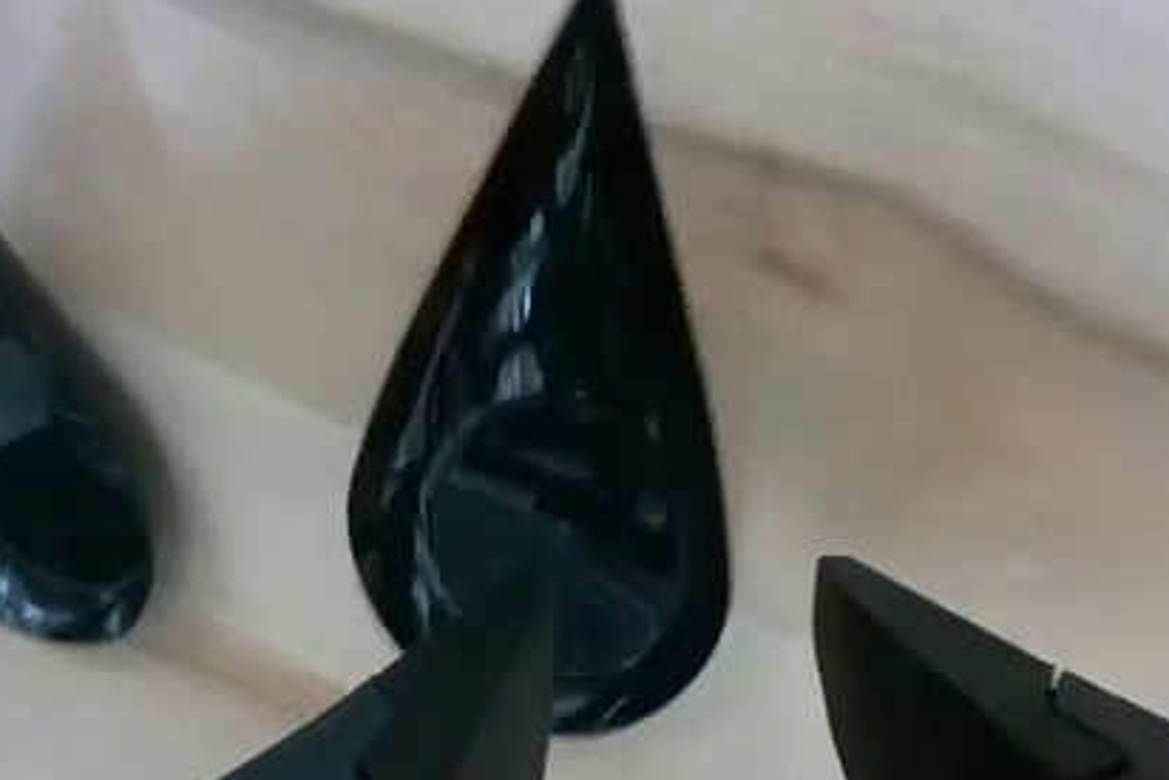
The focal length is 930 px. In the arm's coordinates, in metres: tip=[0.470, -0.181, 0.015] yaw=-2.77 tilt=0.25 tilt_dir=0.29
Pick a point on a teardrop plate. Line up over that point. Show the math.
Teardrop plate: at (546, 432)
Spot straight below the gripper: (712, 586)
Offset right in the image ≈ -0.019 m
Offset up in the image ≈ 0.021 m
Image right, in the arm's axes = (cos(yaw), sin(yaw)) = (cos(-2.77), sin(-2.77)) = (-0.932, -0.363)
Image up, in the arm's axes = (-sin(yaw), cos(yaw)) = (0.363, -0.932)
Move = offset right × image right + offset up × image up = -0.019 × (-0.932, -0.363) + 0.021 × (0.363, -0.932) = (0.025, -0.013) m
Goal = tip + move = (0.470, -0.181) + (0.025, -0.013) = (0.495, -0.194) m
Distance to move = √(0.025² + (-0.013)²) = 0.028 m
Lined up before moving (within 0.02 m)? 0.028 ≥ 0.02, so no
